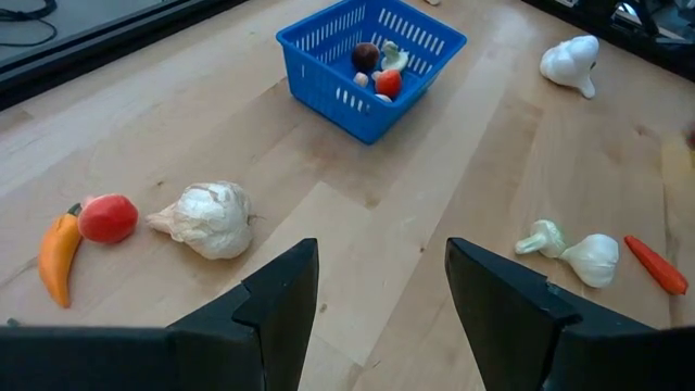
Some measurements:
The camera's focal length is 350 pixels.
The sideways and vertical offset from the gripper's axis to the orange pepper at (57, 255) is 6.6 in left and 1.5 in down.
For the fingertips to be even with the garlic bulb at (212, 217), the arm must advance 2.9 in.
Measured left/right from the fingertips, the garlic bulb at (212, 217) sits 3.3 in left.
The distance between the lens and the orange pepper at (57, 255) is 7.4 in.
